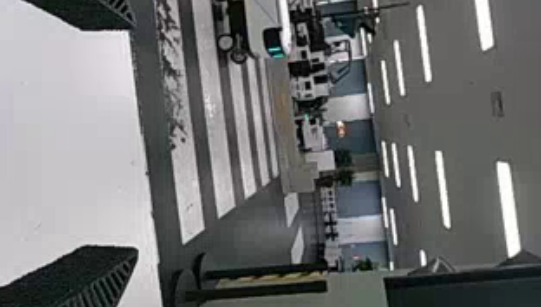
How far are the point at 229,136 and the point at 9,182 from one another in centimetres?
344.0

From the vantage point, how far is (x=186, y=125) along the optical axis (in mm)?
2705

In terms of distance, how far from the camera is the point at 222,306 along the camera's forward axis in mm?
2477

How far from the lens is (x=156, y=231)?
2.135 m

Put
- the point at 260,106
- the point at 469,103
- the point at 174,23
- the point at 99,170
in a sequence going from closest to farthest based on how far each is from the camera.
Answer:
the point at 99,170 < the point at 174,23 < the point at 469,103 < the point at 260,106

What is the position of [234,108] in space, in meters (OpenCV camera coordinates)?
(-0.386, -0.495, 4.103)

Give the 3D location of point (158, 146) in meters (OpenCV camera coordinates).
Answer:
(-0.670, -0.044, 2.269)

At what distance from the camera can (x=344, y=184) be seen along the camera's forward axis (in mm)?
12531

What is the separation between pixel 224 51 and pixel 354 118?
913.6cm

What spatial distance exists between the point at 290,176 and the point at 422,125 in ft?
8.775

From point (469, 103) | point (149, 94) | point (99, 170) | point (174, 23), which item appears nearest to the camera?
point (99, 170)

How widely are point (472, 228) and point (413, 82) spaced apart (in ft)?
10.882

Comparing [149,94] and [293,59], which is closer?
[149,94]

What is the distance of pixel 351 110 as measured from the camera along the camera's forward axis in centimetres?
1224.8

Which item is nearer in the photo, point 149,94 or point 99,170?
point 99,170

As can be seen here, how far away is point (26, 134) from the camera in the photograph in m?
0.377

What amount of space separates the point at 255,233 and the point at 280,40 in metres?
2.170

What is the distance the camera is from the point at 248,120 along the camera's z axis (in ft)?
15.303

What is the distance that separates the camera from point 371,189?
12.347 meters

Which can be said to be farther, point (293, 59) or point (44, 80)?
point (293, 59)

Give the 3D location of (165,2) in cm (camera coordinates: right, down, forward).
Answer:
(-72.4, -104.3, 255.5)

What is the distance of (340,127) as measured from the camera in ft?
39.997

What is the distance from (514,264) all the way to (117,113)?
1626 millimetres
